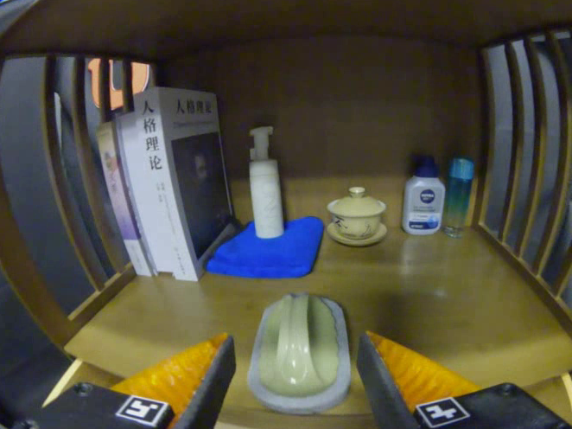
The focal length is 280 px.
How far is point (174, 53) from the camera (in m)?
0.317
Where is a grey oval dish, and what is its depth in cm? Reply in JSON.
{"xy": [300, 351], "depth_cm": 16.2}
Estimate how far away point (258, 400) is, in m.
0.165
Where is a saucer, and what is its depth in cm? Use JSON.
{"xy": [370, 240], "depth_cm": 38.1}
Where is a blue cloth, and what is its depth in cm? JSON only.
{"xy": [265, 253], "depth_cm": 35.3}
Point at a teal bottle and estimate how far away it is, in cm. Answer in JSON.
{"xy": [459, 195], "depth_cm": 36.9}
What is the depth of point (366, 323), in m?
0.243
